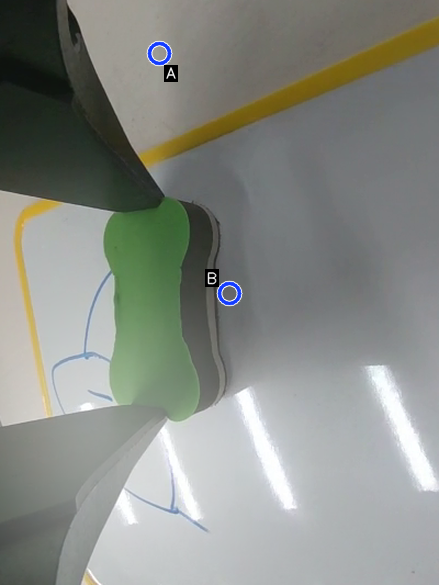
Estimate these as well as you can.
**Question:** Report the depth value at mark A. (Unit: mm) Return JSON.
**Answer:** {"estimate_mm": 154}

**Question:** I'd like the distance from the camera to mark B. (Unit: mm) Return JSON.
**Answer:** {"estimate_mm": 147}

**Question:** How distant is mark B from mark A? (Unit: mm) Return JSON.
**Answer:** {"estimate_mm": 89}

